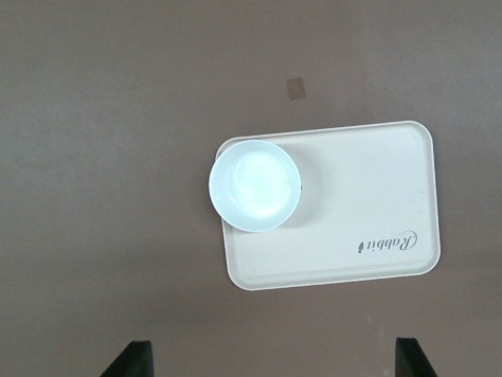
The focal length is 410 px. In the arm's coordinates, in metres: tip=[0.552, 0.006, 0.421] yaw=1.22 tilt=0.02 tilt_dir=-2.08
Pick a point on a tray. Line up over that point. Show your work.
Tray: pixel (374, 199)
Spot straight below the gripper: (301, 210)
Gap right in the image: about 0.105 m
Gap up in the image: about 0.014 m
Image right, in the arm's axes = (cos(yaw), sin(yaw)) = (cos(1.22), sin(1.22)) = (0.344, 0.939)
Image up, in the arm's axes = (-sin(yaw), cos(yaw)) = (-0.939, 0.344)
Move = gap right * image right + gap up * image up = 0.105 * (0.344, 0.939) + 0.014 * (-0.939, 0.344) = (0.023, 0.103) m
New position = tip + move = (0.552, 0.006) + (0.023, 0.103) = (0.575, 0.109) m
Distance to move = sqrt(0.023^2 + 0.103^2) = 0.106 m
Lined up to begin with (within 0.02 m)? 0.106 >= 0.02, so no
